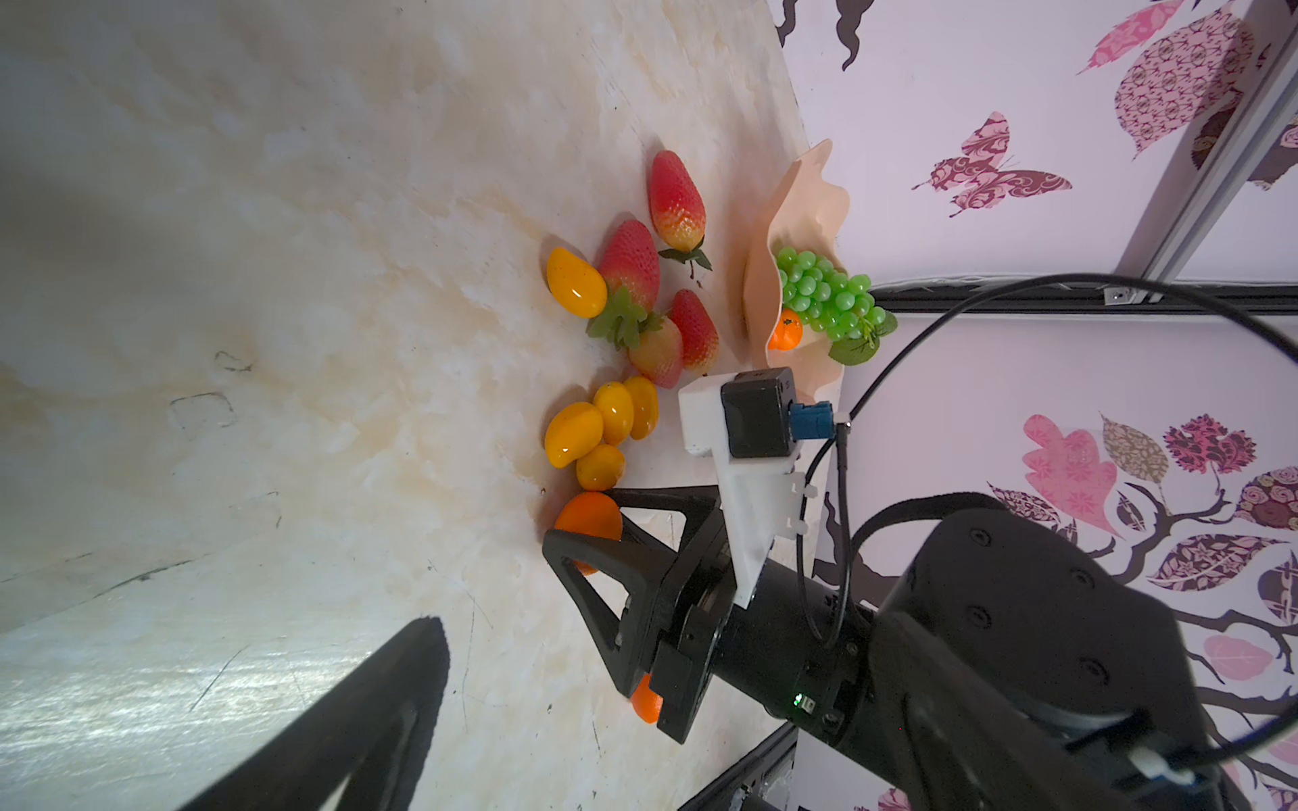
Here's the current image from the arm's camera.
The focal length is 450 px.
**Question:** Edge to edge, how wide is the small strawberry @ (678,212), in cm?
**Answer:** 3.6 centimeters

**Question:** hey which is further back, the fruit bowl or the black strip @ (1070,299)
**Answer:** The black strip

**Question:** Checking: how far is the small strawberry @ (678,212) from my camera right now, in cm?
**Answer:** 28.9 centimeters

